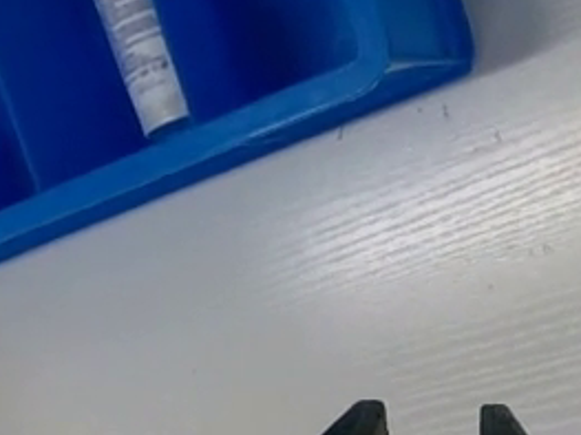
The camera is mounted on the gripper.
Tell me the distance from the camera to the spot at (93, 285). roughly 44.8cm
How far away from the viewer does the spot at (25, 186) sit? roughly 45.0cm
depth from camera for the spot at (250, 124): roughly 27.8cm
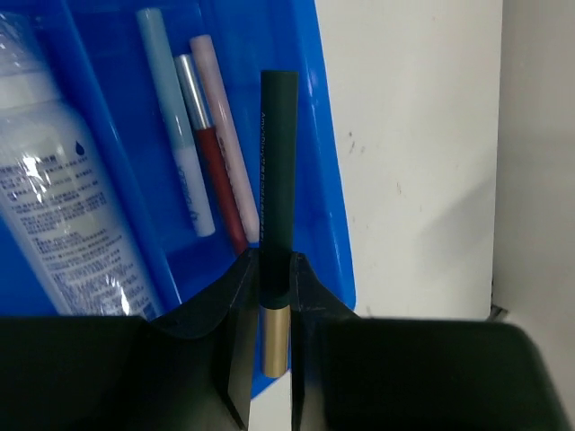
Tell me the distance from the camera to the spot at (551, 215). roughly 53.9cm
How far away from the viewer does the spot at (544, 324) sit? roughly 62.8cm
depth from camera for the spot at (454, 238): roughly 46.6cm
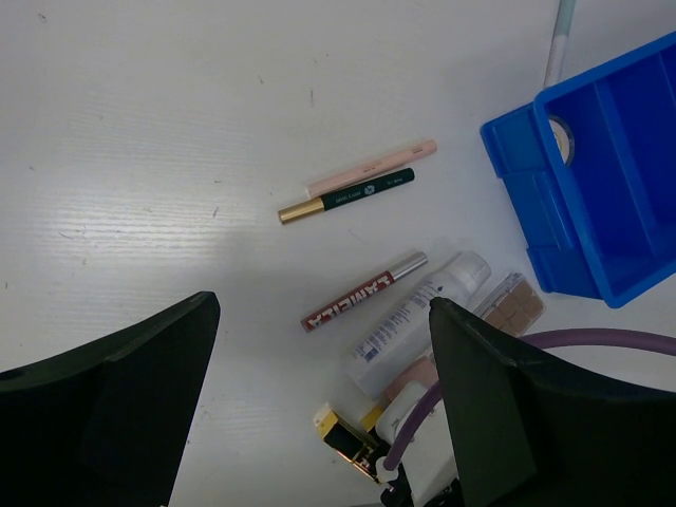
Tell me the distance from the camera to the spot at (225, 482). roughly 36.0cm
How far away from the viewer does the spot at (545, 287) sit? roughly 43.1cm
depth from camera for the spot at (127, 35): roughly 33.1cm
